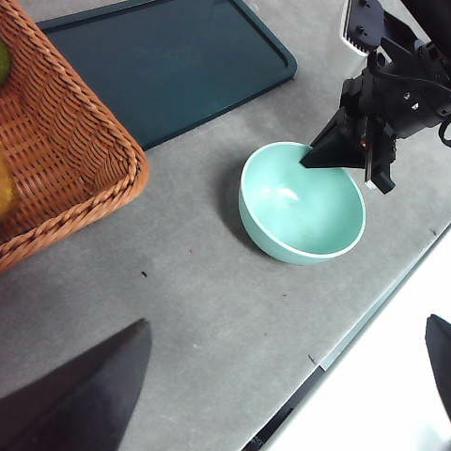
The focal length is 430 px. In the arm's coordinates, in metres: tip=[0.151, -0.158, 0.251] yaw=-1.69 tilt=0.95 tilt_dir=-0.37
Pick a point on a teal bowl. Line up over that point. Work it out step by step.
Teal bowl: at (303, 215)
Where the gripper would land: (190, 427)
Error right in the image: about 0.087 m
Error up in the image: about 0.195 m
Image right, in the arm's axes = (cos(yaw), sin(yaw)) = (cos(-1.69), sin(-1.69)) = (-0.119, -0.993)
Image up, in the arm's axes = (-sin(yaw), cos(yaw)) = (0.993, -0.119)
Move = error right * image right + error up * image up = 0.087 * (-0.119, -0.993) + 0.195 * (0.993, -0.119) = (0.183, -0.110) m
Goal = tip + move = (0.151, -0.158) + (0.183, -0.110) = (0.334, -0.268) m
Distance to move = sqrt(0.183^2 + (-0.110)^2) = 0.214 m
Lined up before the move (within 0.02 m)? 0.214 >= 0.02, so no
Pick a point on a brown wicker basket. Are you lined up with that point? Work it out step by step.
Brown wicker basket: at (79, 166)
Where the gripper would land: (190, 427)
Error right in the image: about -0.115 m
Error up in the image: about 0.188 m
Image right, in the arm's axes = (cos(yaw), sin(yaw)) = (cos(-1.69), sin(-1.69)) = (-0.119, -0.993)
Image up, in the arm's axes = (-sin(yaw), cos(yaw)) = (0.993, -0.119)
Move = error right * image right + error up * image up = -0.115 * (-0.119, -0.993) + 0.188 * (0.993, -0.119) = (0.200, 0.092) m
Goal = tip + move = (0.151, -0.158) + (0.200, 0.092) = (0.351, -0.066) m
Distance to move = sqrt(0.200^2 + 0.092^2) = 0.220 m
Lined up (within 0.02 m)? 0.220 >= 0.02, so no
